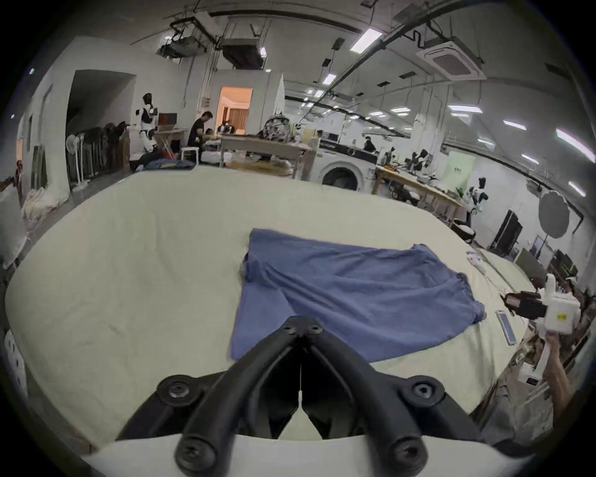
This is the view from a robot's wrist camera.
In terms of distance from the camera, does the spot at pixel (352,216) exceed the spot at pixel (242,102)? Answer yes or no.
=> no
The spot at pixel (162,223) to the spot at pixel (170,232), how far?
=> 5.2 centimeters
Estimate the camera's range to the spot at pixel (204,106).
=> 417.3 centimeters
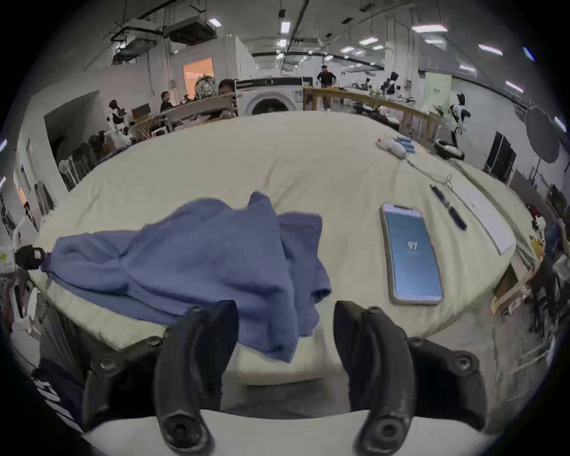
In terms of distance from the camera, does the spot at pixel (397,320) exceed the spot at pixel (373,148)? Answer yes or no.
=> no
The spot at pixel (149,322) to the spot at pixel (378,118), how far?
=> 460.9 centimeters
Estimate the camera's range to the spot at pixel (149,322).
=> 12.7 centimeters
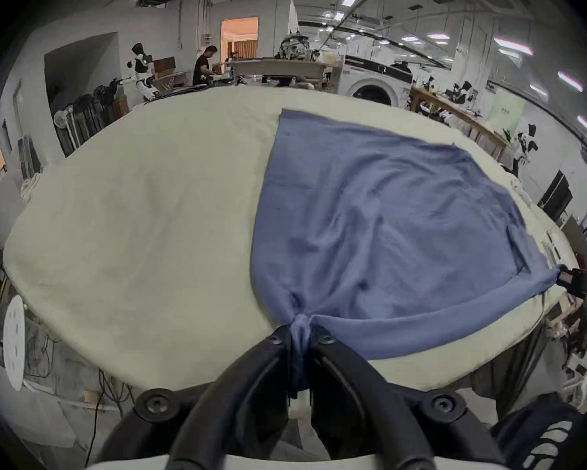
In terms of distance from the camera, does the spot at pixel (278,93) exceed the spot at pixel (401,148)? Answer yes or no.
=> yes
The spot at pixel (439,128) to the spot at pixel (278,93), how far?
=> 84.9 centimeters
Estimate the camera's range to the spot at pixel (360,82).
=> 111.9 centimeters
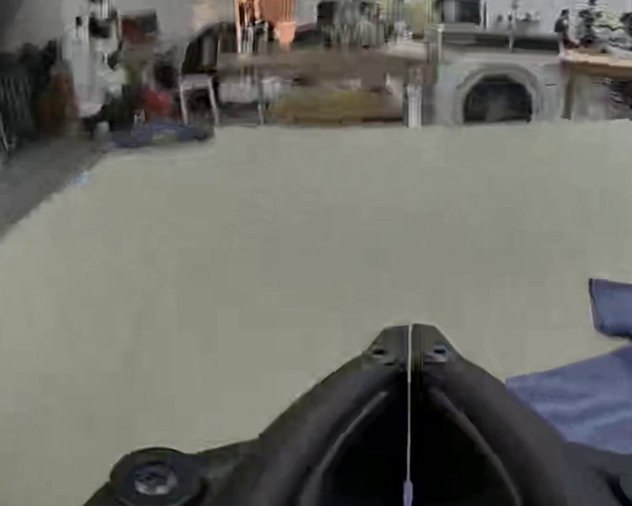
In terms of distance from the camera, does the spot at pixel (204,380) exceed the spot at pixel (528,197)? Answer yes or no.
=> no
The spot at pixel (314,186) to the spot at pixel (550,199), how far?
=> 46.5 centimeters
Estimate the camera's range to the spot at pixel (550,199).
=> 58.9 centimeters
